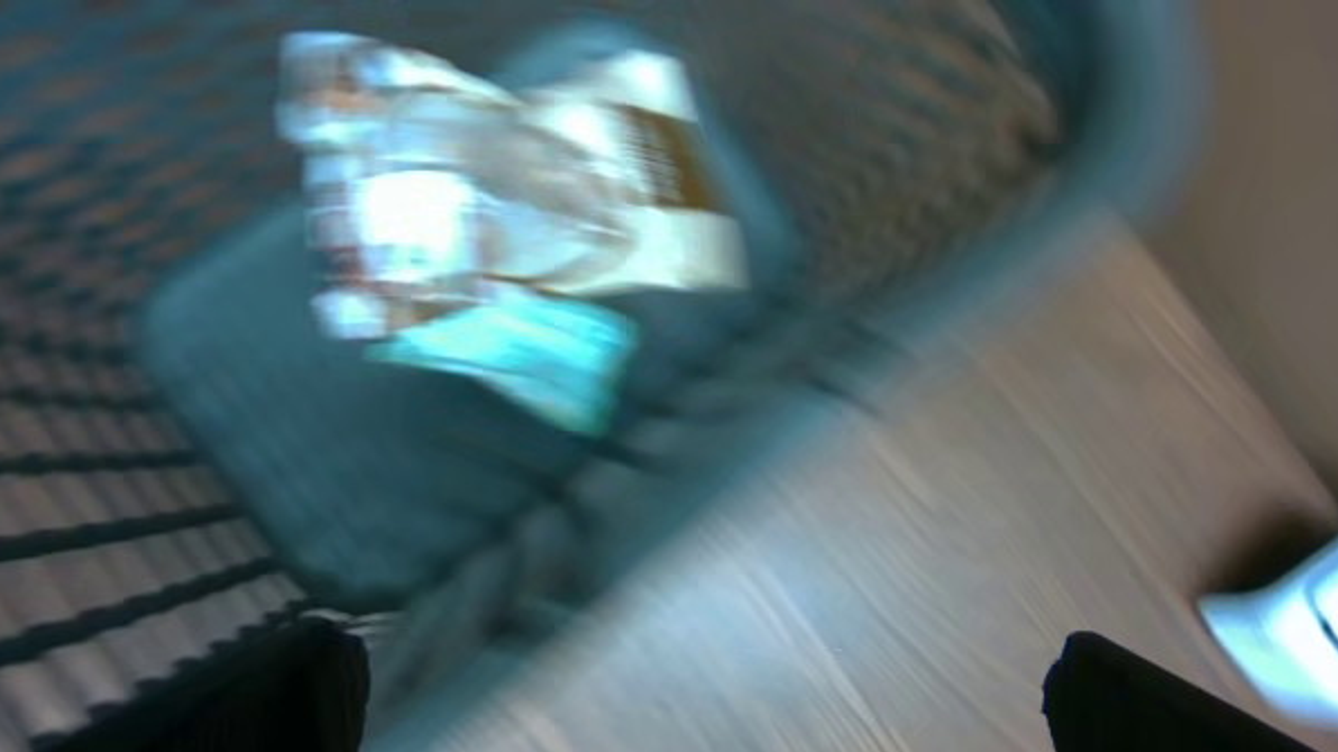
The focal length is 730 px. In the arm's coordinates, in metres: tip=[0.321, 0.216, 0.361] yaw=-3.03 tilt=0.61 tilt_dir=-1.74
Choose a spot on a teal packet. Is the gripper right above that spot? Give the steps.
Teal packet: pixel (542, 346)
Spot straight below the gripper: (622, 579)
Gap right in the picture ≈ -0.028 m
Gap up in the picture ≈ 0.104 m
Picture right, in the arm's axes = (cos(yaw), sin(yaw)) = (cos(-3.03), sin(-3.03)) = (-0.994, -0.111)
Picture up, in the arm's axes = (-sin(yaw), cos(yaw)) = (0.111, -0.994)
Move = gap right × picture right + gap up × picture up = -0.028 × (-0.994, -0.111) + 0.104 × (0.111, -0.994) = (0.039, -0.100) m
Target = tip + move = (0.321, 0.216) + (0.039, -0.100) = (0.360, 0.116) m
Length of the move = √(0.039² + (-0.100)²) = 0.107 m
Lined up (within 0.02 m)? 0.107 ≥ 0.02, so no
